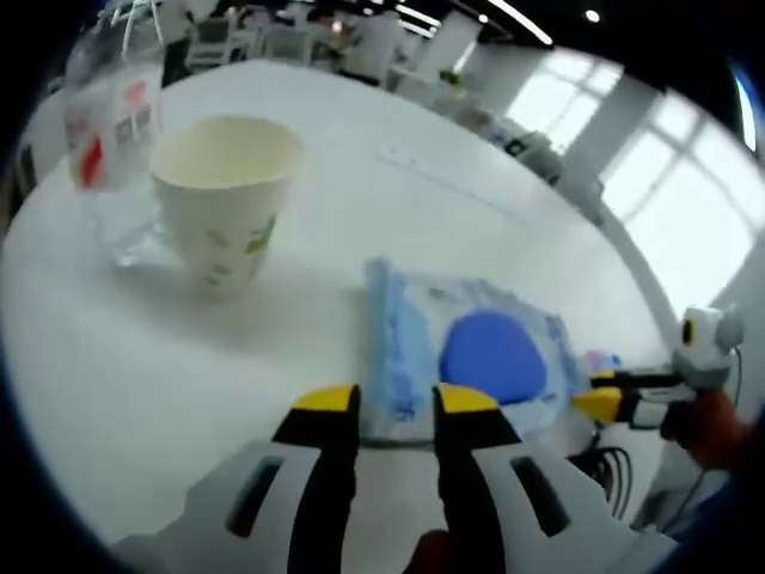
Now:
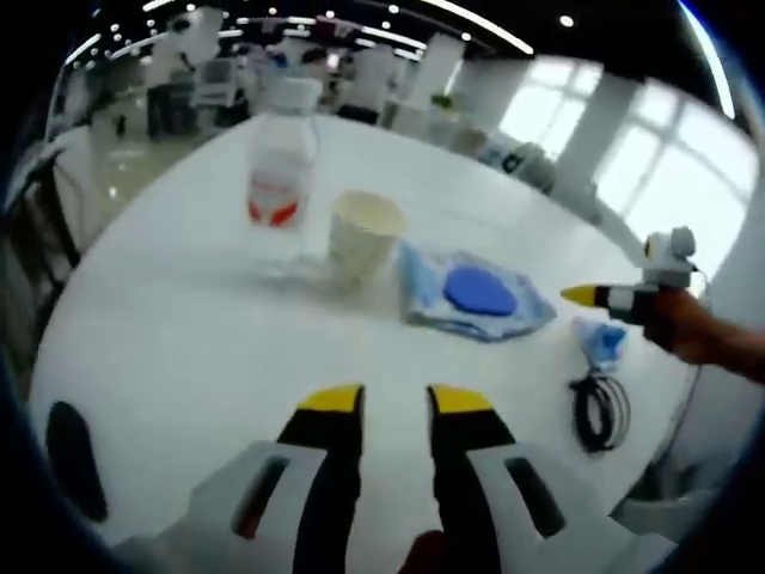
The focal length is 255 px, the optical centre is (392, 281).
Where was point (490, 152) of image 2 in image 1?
[494, 135]
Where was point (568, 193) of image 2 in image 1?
[573, 188]
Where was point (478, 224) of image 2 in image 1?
[468, 200]
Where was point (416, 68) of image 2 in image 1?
[427, 44]
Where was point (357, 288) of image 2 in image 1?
[223, 292]
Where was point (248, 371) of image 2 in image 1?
out of view
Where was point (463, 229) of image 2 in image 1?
[444, 203]
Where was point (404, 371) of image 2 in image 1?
hidden
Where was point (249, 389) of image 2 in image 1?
out of view
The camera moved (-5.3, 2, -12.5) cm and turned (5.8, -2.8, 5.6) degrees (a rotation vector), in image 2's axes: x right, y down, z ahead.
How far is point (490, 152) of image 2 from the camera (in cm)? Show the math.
Same point in image 1: (494, 135)
Lens distortion: too large to triangulate
Depth: about 248.5 cm
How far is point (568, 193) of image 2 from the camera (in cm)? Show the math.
Same point in image 1: (573, 188)
Lens distortion: too large to triangulate
Depth: about 119.1 cm
